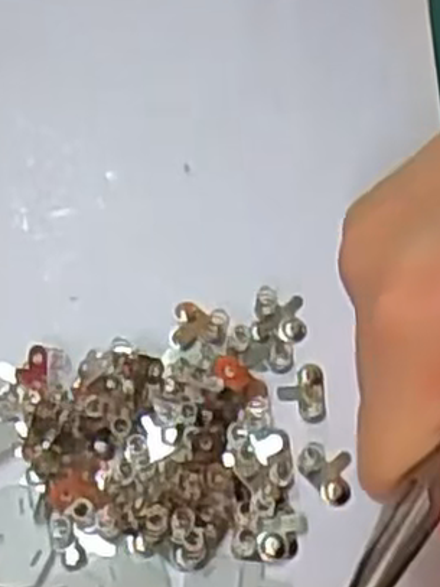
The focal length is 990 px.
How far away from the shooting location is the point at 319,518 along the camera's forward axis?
0.267 m

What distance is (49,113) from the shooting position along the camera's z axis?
0.429 meters

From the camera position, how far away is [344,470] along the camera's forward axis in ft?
0.897

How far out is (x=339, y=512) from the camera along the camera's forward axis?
267mm

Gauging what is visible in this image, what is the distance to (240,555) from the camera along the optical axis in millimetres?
261

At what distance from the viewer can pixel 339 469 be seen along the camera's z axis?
0.272 metres

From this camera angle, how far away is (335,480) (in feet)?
0.885

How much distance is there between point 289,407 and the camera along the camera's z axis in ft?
0.915
